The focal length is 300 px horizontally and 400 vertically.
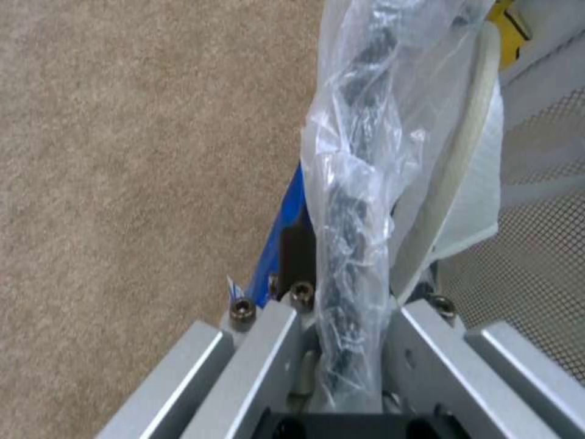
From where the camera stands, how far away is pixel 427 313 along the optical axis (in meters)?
0.08

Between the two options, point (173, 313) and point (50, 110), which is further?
point (50, 110)

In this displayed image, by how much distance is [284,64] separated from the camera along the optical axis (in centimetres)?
41.9

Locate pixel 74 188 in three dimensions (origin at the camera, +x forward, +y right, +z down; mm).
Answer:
(356, -264, -30)

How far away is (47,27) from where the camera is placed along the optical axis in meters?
0.40

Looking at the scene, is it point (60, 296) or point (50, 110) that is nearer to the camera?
point (60, 296)

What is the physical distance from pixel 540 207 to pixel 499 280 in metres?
0.05

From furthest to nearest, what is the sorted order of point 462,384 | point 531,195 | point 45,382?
point 45,382, point 531,195, point 462,384

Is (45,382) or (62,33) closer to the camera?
(45,382)

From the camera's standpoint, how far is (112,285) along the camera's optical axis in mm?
335

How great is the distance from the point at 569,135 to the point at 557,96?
1.9 centimetres

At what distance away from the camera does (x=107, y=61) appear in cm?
39.9

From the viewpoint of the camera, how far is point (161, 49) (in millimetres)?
410

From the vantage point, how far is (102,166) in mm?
365

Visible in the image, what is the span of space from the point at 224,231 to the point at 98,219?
14.9 centimetres

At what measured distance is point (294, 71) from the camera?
0.42 metres

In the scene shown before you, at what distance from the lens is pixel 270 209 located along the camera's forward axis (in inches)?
14.50

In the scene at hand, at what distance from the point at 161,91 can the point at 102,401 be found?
0.29m

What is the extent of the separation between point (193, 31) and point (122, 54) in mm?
98

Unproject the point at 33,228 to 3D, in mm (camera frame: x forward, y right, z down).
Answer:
(342, -301, 6)

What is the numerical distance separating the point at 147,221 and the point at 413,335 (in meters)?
0.34

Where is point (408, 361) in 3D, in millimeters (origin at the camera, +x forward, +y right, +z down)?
(83, 33, 30)

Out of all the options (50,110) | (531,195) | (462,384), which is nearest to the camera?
(462,384)
